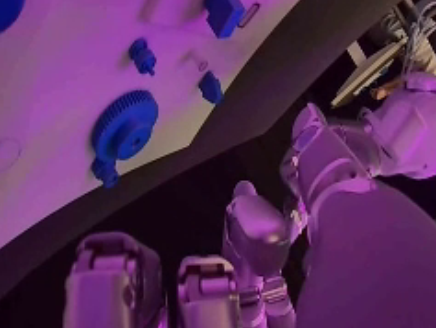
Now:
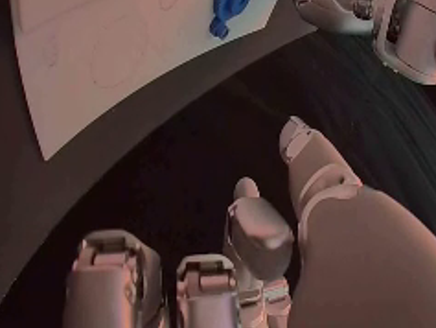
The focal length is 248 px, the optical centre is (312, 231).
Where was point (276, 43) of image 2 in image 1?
[208, 154]
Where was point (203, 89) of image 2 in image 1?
[100, 217]
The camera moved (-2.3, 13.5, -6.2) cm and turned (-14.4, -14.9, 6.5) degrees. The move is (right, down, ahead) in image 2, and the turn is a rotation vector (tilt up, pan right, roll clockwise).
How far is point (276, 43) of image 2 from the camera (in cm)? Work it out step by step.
In image 1: (208, 154)
Lens distortion: too large to triangulate
Estimated depth ≈ 52.4 cm
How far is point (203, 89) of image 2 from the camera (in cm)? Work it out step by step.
In image 1: (100, 217)
Lens distortion: too large to triangulate
Estimated depth ≈ 37.3 cm
